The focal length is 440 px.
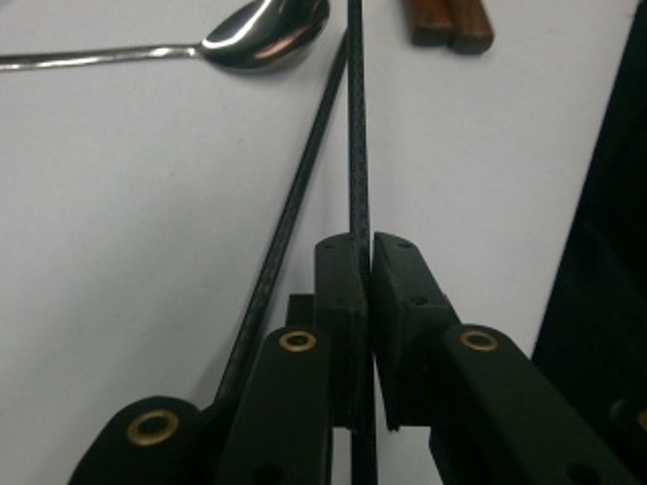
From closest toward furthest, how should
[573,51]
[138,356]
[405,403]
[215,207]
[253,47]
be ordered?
[405,403] → [138,356] → [215,207] → [253,47] → [573,51]

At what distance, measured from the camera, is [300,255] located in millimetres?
136

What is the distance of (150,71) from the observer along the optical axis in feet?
0.541

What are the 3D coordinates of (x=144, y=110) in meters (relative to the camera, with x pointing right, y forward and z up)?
(-0.064, 0.157, 0.048)

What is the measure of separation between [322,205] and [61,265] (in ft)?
0.266

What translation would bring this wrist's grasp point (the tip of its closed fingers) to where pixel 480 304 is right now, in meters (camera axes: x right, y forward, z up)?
(0.040, 0.023, -0.012)

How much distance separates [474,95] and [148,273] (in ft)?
0.451

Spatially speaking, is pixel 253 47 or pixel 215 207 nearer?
pixel 215 207

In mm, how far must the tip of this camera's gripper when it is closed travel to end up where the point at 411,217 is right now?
42

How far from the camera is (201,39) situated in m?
0.175

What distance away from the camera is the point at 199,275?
131mm

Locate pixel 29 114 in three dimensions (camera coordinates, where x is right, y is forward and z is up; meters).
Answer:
(-0.103, 0.152, 0.045)

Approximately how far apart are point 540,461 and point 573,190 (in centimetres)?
13.6

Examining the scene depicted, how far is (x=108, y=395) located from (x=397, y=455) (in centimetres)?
7.5

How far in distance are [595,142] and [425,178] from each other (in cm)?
7.4

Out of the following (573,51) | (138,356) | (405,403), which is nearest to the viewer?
(405,403)

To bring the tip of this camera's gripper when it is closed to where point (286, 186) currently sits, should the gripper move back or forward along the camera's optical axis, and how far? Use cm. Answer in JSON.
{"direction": "forward", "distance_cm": 3.4}

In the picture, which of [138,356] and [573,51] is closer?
[138,356]

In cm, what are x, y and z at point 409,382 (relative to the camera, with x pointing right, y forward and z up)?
(1.5, 7.8, -2.5)

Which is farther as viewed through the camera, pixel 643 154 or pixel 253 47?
pixel 643 154

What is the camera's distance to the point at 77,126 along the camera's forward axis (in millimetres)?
151

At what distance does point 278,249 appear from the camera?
13.6 centimetres

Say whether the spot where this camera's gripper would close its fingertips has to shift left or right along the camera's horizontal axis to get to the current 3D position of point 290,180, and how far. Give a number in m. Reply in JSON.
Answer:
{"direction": "left", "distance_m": 0.020}

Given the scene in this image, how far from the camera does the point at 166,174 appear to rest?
5.74 inches

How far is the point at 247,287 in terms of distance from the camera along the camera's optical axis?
0.130 m

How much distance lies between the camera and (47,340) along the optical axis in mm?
119

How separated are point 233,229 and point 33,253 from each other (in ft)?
0.194
